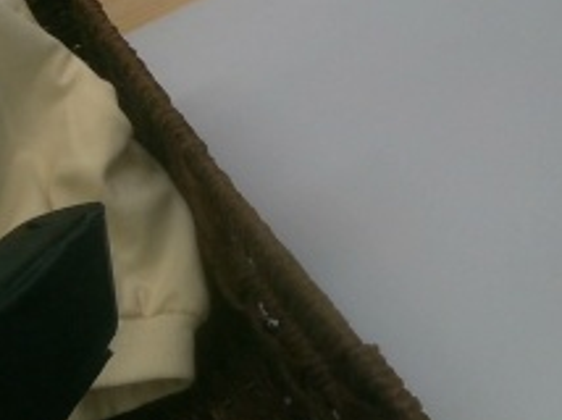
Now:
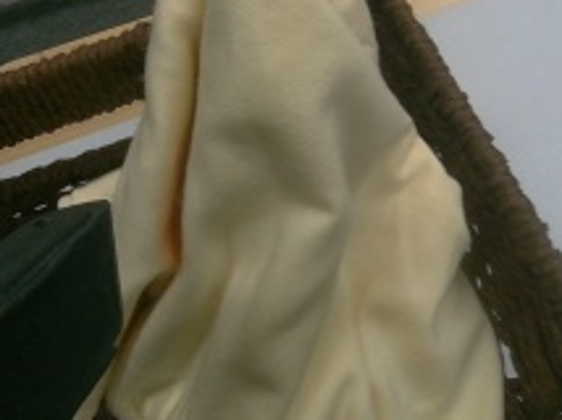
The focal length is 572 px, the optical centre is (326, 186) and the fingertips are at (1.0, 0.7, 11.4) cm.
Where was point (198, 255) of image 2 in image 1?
out of view
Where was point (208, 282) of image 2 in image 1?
out of view
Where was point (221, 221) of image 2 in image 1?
out of view
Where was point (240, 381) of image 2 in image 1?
out of view
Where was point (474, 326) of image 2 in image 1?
[160, 192]
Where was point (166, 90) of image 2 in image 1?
out of view
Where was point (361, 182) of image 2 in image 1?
[28, 88]
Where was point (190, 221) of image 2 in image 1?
out of view
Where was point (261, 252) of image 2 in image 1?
out of view
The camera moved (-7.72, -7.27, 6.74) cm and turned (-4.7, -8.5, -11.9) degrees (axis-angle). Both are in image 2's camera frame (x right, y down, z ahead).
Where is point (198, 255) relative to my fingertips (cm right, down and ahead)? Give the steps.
Same point in image 1: out of view, so can't triangulate
Estimated depth: about 12.7 cm
Right of the camera = (x - centre x) * depth / focal length = (198 - 326) * 12.7 / 572 = -2.8 cm
Down from the camera = (y - centre y) * depth / focal length = (255 - 186) * 12.7 / 572 = 1.5 cm
From the fingertips = (right, down, depth) - fingertips = (-2.8, 1.5, 12.7) - (1.0, 0.7, 11.4) = (-3.8, 0.8, 1.3) cm
Would closing now pinch that exact spot? maybe
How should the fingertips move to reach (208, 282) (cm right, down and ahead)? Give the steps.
Same point in image 1: out of view, so can't triangulate
Estimated depth: about 13.0 cm
Right of the camera = (x - centre x) * depth / focal length = (208 - 326) * 13.0 / 572 = -2.7 cm
Down from the camera = (y - centre y) * depth / focal length = (282 - 186) * 13.0 / 572 = 2.2 cm
From the fingertips = (right, down, depth) - fingertips = (-2.7, 2.2, 13.0) - (1.0, 0.7, 11.4) = (-3.7, 1.5, 1.6) cm
Would closing now pinch that exact spot? no
